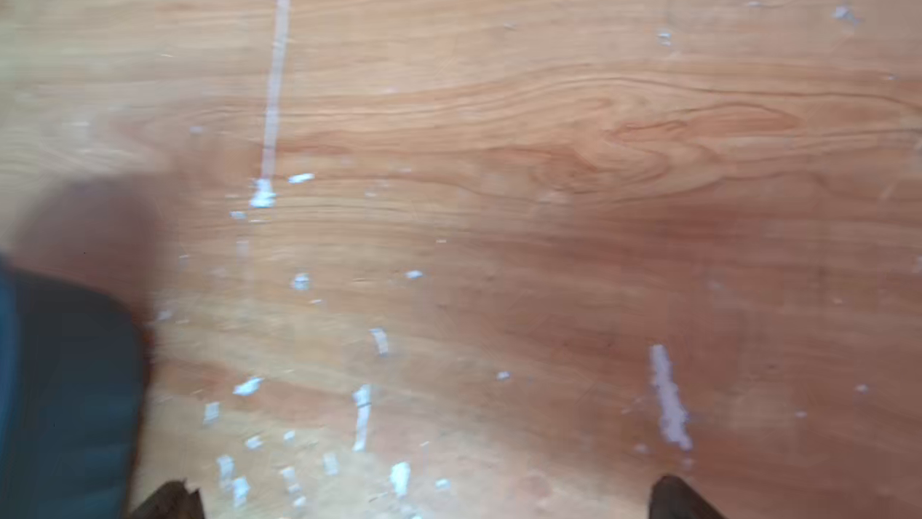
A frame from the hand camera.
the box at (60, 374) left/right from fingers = Left by 128 mm.
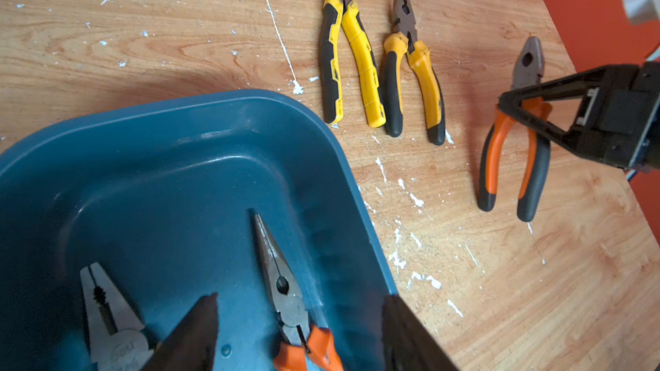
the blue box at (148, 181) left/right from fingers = Left by 90 mm.
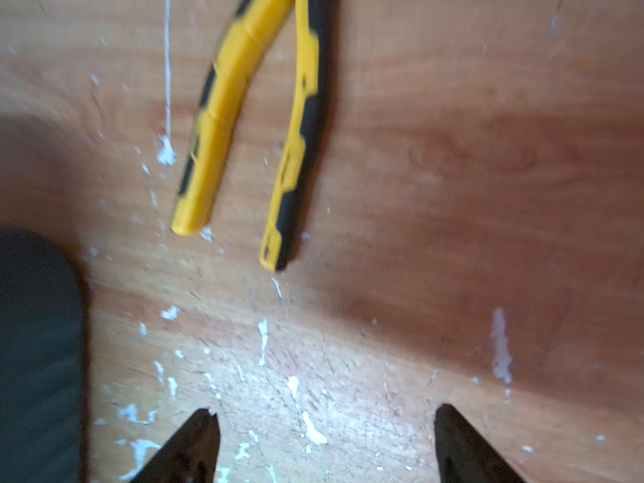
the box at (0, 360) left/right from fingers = Left by 134 mm.
